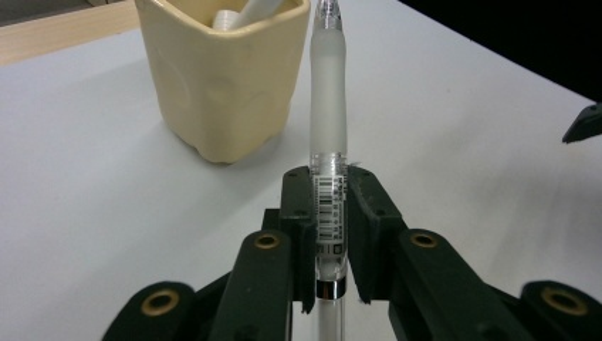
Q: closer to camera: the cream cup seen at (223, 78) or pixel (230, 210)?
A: the cream cup seen at (223, 78)
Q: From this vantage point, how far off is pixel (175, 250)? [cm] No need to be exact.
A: about 20 cm
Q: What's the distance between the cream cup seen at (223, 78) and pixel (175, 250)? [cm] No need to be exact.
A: about 11 cm
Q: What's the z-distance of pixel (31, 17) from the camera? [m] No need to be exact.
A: about 1.35 m
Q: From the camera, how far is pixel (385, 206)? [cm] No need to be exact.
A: about 8 cm
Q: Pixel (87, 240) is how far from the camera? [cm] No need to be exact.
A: about 19 cm
